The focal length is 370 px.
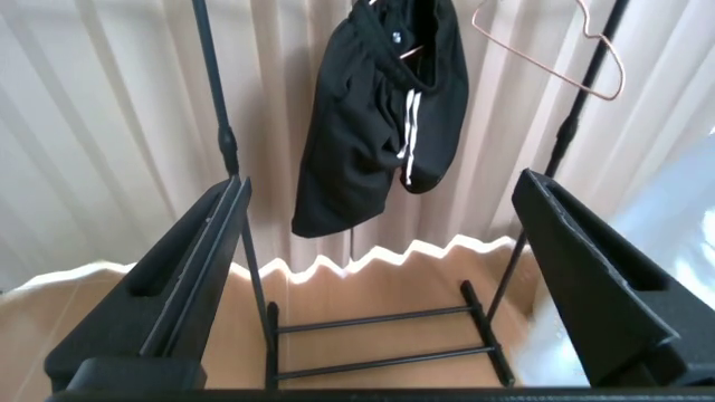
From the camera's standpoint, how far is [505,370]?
1.155 meters

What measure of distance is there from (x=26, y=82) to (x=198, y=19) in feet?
2.356

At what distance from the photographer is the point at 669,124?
129.5 centimetres

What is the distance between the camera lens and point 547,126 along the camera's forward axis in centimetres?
125.0

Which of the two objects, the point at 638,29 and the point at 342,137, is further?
the point at 638,29

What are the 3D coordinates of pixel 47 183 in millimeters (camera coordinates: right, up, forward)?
(-956, 54, 1143)

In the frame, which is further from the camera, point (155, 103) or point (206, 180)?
point (206, 180)

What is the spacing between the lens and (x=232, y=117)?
3.475 feet

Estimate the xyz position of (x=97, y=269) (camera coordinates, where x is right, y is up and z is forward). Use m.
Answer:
(-0.987, -0.267, 1.412)

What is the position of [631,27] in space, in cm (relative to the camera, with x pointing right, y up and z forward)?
(80.2, 49.9, 104.2)

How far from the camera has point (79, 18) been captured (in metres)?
0.866

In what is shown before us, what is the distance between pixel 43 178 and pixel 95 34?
53.0cm

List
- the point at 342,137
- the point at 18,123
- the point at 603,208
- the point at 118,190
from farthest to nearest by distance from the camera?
1. the point at 603,208
2. the point at 118,190
3. the point at 18,123
4. the point at 342,137

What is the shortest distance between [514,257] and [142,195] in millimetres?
1187

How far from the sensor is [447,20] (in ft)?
2.403

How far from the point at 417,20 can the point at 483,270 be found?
1126mm

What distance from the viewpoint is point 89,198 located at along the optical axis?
1.195 m

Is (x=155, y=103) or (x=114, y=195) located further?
(x=114, y=195)

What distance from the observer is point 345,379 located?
116.0cm

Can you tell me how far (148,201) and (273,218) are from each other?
0.416m

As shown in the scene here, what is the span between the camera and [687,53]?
111.6 centimetres

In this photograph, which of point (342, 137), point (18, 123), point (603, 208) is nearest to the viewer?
point (342, 137)

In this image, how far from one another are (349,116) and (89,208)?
1110mm
